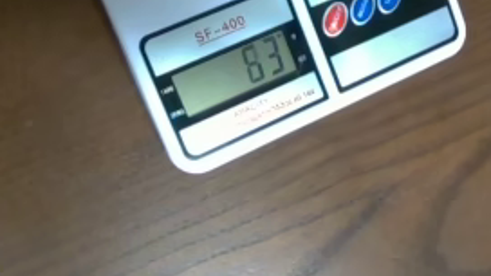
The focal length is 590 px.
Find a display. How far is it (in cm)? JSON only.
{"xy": [250, 65], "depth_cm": 25.0}
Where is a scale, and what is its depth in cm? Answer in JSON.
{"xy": [282, 6], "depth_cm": 25.4}
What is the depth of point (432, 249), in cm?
28.1
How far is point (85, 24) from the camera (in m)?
0.254
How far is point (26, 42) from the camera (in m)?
0.248
